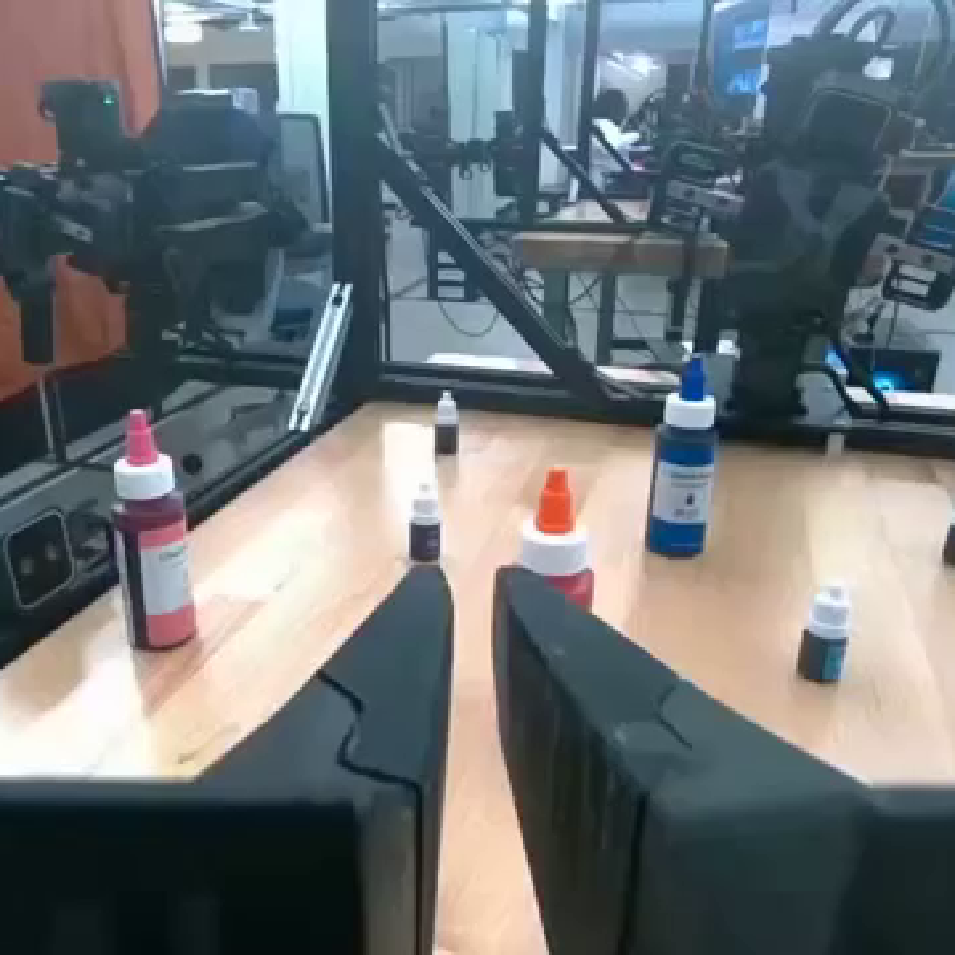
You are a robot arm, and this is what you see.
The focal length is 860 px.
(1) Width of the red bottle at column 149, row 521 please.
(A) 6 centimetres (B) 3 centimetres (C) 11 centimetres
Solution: B
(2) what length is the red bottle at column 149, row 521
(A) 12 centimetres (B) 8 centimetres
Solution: A
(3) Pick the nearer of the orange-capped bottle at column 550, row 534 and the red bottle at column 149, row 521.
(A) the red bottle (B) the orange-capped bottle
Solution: B
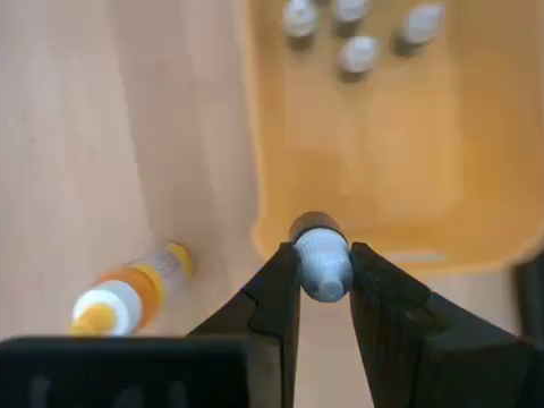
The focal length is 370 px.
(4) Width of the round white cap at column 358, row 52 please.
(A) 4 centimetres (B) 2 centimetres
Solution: B
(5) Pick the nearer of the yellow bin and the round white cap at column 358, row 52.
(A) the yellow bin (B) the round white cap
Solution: B
